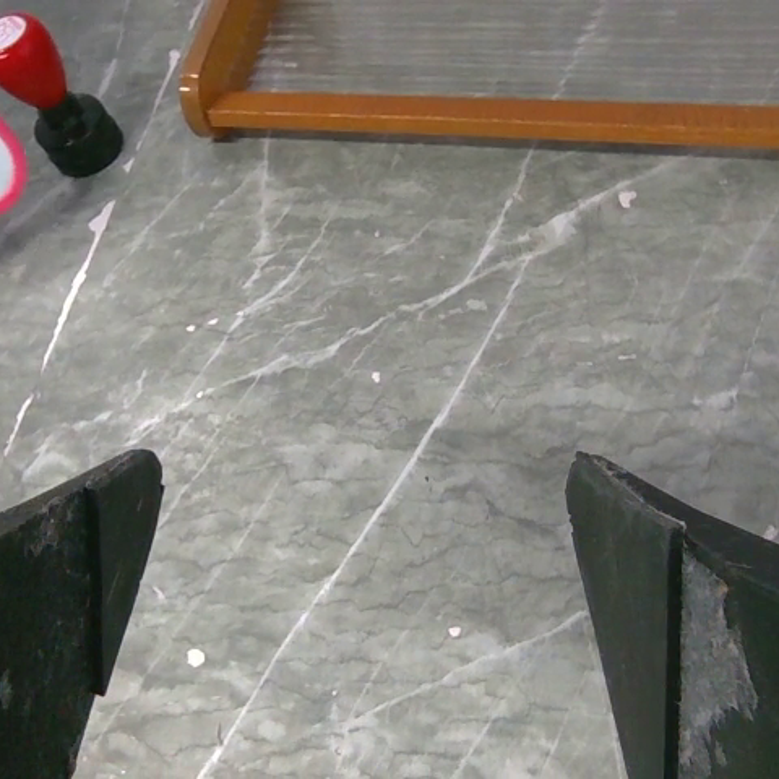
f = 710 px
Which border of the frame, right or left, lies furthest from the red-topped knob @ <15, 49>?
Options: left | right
right

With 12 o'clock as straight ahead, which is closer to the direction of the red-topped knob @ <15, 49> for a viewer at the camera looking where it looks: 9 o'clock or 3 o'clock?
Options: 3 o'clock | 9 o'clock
9 o'clock

